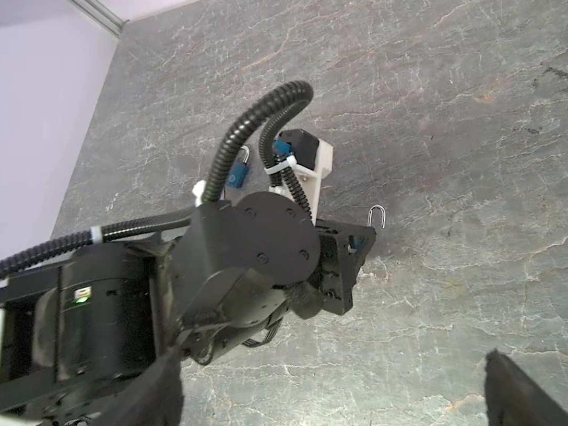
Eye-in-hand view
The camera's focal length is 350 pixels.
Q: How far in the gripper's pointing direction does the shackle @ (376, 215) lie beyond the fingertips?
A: Still 301 mm.
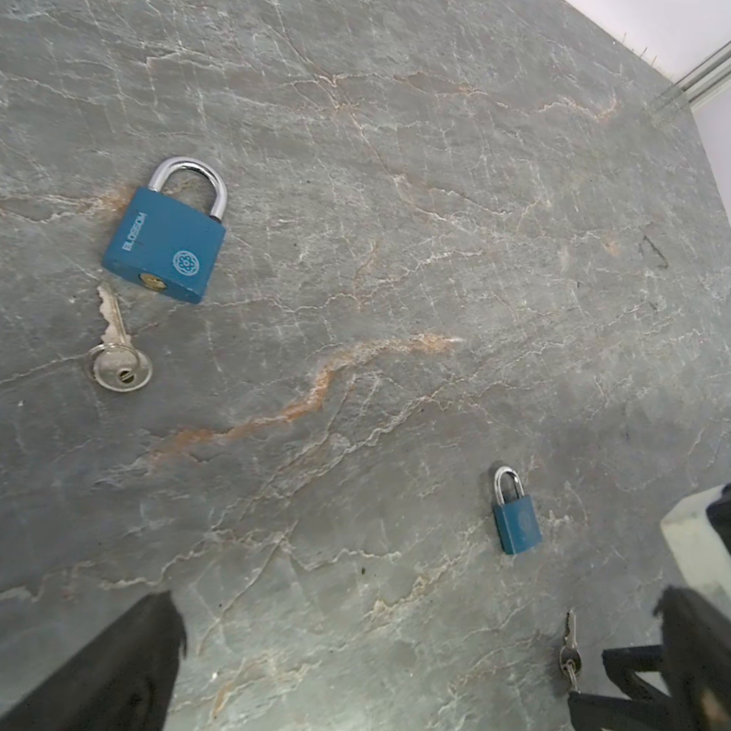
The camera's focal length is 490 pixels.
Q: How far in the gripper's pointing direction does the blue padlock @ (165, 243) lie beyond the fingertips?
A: Still 134 mm.
